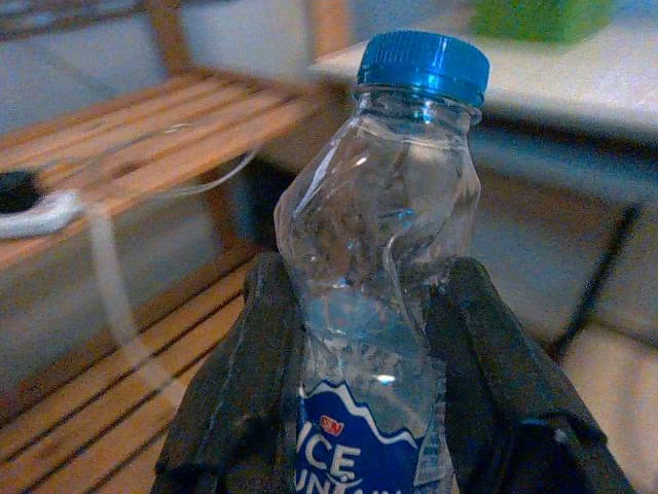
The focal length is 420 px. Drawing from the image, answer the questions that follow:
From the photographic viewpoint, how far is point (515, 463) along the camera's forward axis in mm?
63

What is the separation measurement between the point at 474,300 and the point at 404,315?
1.4 cm

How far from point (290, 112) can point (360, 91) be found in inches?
22.96

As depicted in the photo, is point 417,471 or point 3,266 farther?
point 3,266

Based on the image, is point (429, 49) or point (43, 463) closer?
point (429, 49)

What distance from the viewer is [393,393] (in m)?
0.078

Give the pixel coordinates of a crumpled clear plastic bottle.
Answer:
(384, 257)

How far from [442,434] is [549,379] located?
0.091 ft

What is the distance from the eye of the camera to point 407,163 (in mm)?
82

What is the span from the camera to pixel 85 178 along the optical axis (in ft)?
1.701

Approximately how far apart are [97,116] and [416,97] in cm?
76.7

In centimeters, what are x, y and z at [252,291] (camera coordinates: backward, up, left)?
(-8.0, -0.9, 1.5)

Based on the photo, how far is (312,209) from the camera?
0.087m

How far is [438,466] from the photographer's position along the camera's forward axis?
0.081 meters

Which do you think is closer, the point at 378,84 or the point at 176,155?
the point at 378,84

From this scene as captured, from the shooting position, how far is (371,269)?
3.24 inches

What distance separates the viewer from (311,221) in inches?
3.41

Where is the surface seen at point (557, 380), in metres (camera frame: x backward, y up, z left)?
(-0.062, -0.020, -0.034)
